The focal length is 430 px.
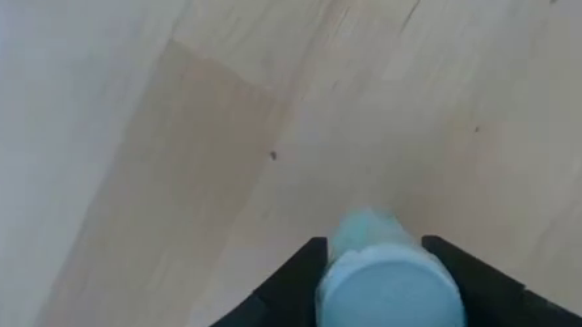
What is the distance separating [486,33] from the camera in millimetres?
131

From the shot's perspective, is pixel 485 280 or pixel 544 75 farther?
pixel 544 75

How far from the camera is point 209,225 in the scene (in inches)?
5.83

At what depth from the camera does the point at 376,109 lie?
0.138 m

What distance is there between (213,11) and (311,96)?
0.043 m

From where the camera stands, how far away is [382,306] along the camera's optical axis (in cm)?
7.3

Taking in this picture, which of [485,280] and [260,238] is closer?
[485,280]

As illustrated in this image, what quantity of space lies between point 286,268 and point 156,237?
8.0 cm

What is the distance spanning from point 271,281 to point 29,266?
0.395 ft

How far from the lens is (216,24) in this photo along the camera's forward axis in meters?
0.145

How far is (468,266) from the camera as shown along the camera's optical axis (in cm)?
8.4

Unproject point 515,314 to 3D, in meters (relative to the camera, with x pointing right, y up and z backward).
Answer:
(0.036, -0.024, -0.063)

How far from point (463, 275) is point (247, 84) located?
0.094 metres

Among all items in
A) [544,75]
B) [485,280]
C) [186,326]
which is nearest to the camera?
[485,280]

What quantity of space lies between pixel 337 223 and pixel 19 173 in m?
0.113

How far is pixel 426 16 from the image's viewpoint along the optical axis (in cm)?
13.4

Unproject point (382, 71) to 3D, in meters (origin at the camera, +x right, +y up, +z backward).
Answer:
(0.030, 0.030, -0.137)

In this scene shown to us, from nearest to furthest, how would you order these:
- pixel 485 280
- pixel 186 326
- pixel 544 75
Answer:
pixel 485 280, pixel 544 75, pixel 186 326

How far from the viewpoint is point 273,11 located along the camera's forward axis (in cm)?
14.2

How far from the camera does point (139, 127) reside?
0.150m

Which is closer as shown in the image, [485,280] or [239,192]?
[485,280]

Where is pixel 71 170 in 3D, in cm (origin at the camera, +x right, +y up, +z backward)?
(-7.5, -0.3, -15.5)

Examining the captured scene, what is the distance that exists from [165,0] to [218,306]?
0.105 m
